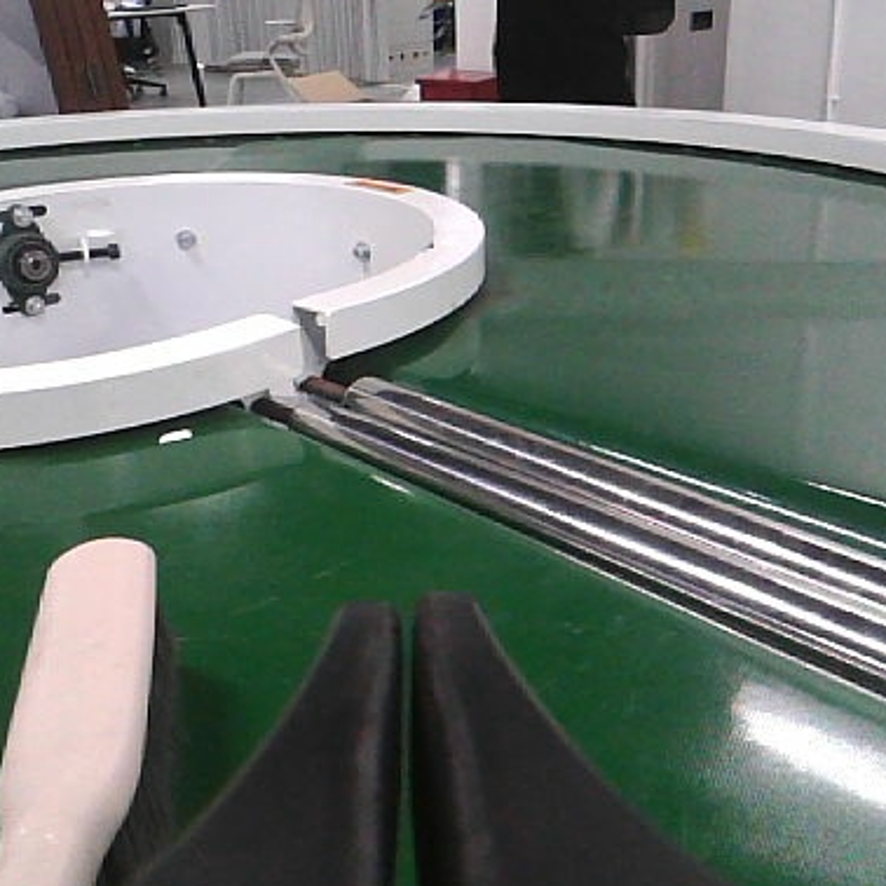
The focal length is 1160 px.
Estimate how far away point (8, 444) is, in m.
0.616
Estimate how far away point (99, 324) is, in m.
1.158
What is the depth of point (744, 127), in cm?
135.8
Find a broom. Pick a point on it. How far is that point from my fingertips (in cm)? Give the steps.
Where the fingertips would meet: at (395, 681), depth ~ 12.0 cm
Broom: at (80, 739), depth ~ 30.4 cm
Ahead = object depth - fingertip depth = 30.4 - 12.0 = 18.4 cm
Right of the fingertips ~ -8.2 cm
Down from the fingertips ~ 6.1 cm
Total distance = sqrt(ahead**2 + right**2 + down**2) = sqrt(18.4**2 + (-8.2)**2 + 6.1**2) = 21.0 cm
